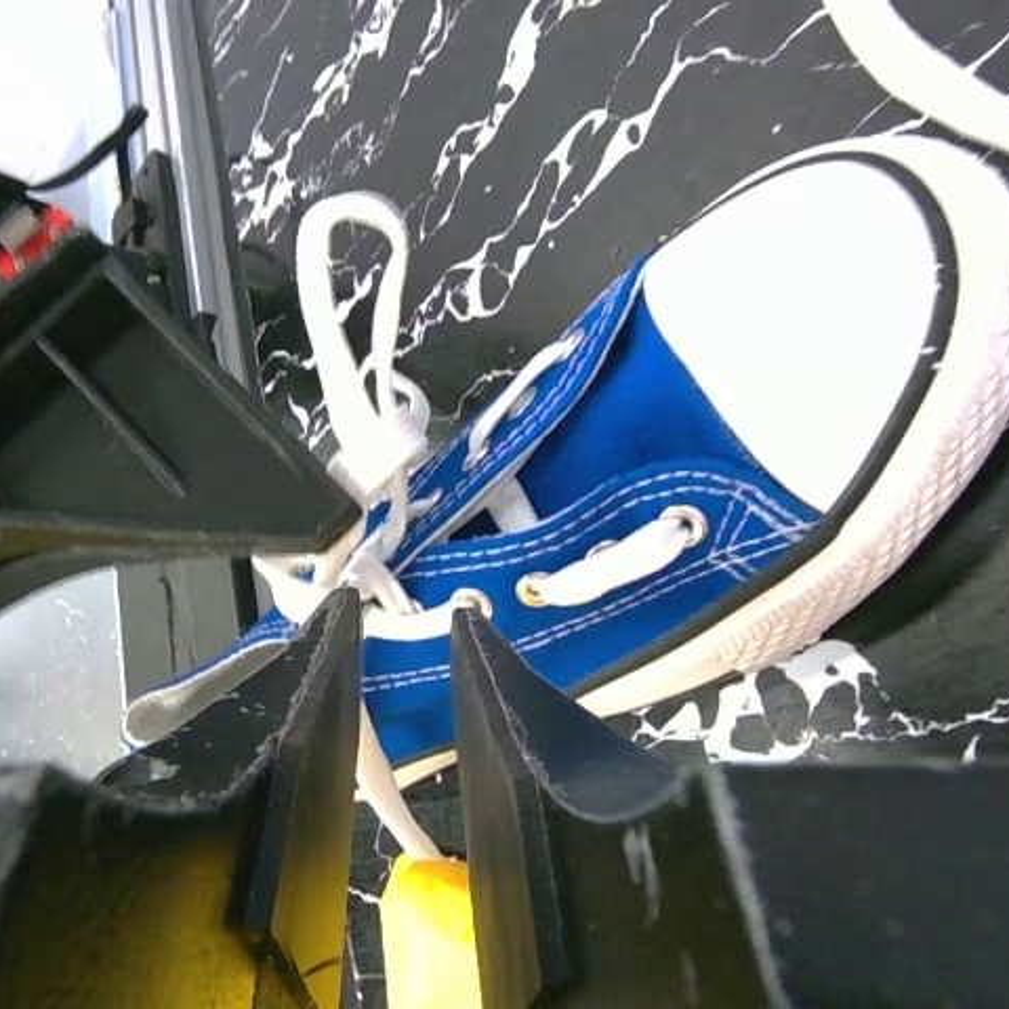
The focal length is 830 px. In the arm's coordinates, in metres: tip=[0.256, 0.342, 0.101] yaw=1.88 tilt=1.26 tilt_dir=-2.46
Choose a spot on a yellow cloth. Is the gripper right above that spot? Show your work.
Yellow cloth: at (425, 902)
Going straight down, the gripper lands at: (572, 634)
Gap right in the picture ≈ -0.047 m
Gap up in the picture ≈ -0.063 m
Picture right, in the arm's axes = (cos(yaw), sin(yaw)) = (cos(1.88), sin(1.88)) = (-0.304, 0.953)
Picture up, in the arm's axes = (-sin(yaw), cos(yaw)) = (-0.953, -0.304)
Move = gap right · picture right + gap up · picture up = -0.047 · (-0.304, 0.953) + (-0.063) · (-0.953, -0.304) = (0.074, -0.026) m
Target = tip + move = (0.256, 0.342) + (0.074, -0.026) = (0.330, 0.316) m
Distance to move = √(0.074² + (-0.026)²) = 0.078 m
Lined up (within 0.02 m)? 0.078 ≥ 0.02, so no
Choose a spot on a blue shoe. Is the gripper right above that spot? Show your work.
Blue shoe: at (738, 442)
Going straight down, the gripper lands at: (572, 634)
Gap right in the picture ≈ 0.043 m
Gap up in the picture ≈ 0.033 m
Picture right, in the arm's axes = (cos(yaw), sin(yaw)) = (cos(1.88), sin(1.88)) = (-0.304, 0.953)
Picture up, in the arm's axes = (-sin(yaw), cos(yaw)) = (-0.953, -0.304)
Move = gap right · picture right + gap up · picture up = 0.043 · (-0.304, 0.953) + 0.033 · (-0.953, -0.304) = (-0.045, 0.031) m
Target = tip + move = (0.256, 0.342) + (-0.045, 0.031) = (0.211, 0.373) m
Distance to move = √((-0.045)² + 0.031²) = 0.055 m
Lined up (within 0.02 m)? 0.055 ≥ 0.02, so no
